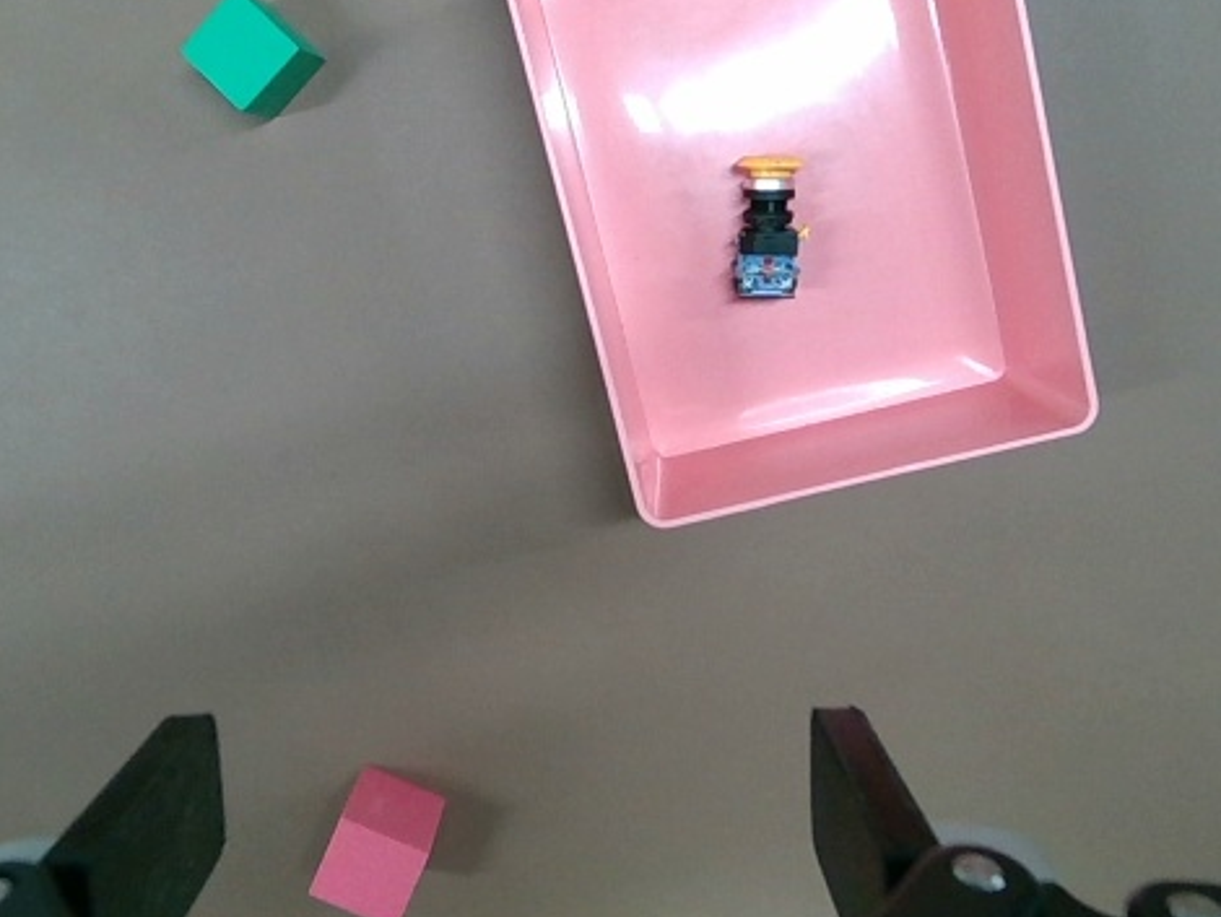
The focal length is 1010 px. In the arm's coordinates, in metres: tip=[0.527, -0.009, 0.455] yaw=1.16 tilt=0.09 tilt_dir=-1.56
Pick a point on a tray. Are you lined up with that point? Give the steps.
Tray: at (1048, 255)
Spot straight below the gripper: (616, 359)
Offset right in the picture ≈ 0.224 m
Offset up in the picture ≈ 0.055 m
Picture right, in the arm's axes = (cos(yaw), sin(yaw)) = (cos(1.16), sin(1.16)) = (0.399, 0.917)
Picture up, in the arm's axes = (-sin(yaw), cos(yaw)) = (-0.917, 0.399)
Move = offset right × picture right + offset up × picture up = 0.224 × (0.399, 0.917) + 0.055 × (-0.917, 0.399) = (0.039, 0.227) m
New position = tip + move = (0.527, -0.009) + (0.039, 0.227) = (0.566, 0.218) m
Length of the move = √(0.039² + 0.227²) = 0.230 m
Lined up (within 0.02 m)? 0.230 ≥ 0.02, so no
